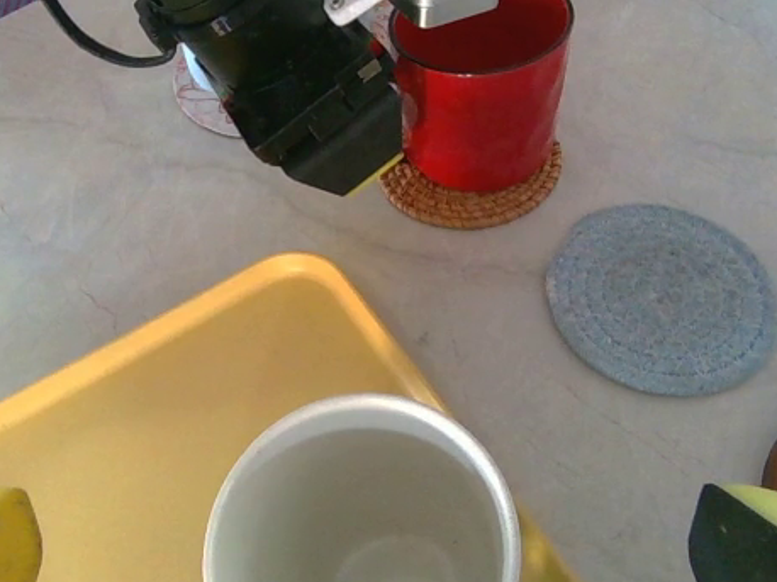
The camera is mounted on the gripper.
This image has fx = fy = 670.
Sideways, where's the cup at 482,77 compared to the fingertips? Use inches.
Something like 2.1 in to the right.
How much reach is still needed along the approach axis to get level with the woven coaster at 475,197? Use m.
Around 0.281 m to go.
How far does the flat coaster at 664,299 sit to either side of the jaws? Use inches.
Best guess: 5.7 in to the right.
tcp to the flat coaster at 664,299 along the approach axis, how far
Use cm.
Looks like 20.9 cm.
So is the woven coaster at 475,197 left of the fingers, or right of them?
Easy: right.
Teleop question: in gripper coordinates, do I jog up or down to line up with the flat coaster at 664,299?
It's down in the gripper's frame.
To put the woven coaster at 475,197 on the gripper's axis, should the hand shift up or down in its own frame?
The gripper should go down.
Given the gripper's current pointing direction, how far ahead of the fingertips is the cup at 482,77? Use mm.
That'd be 237 mm.
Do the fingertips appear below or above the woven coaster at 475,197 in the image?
In the image, the fingertips are below the woven coaster at 475,197.
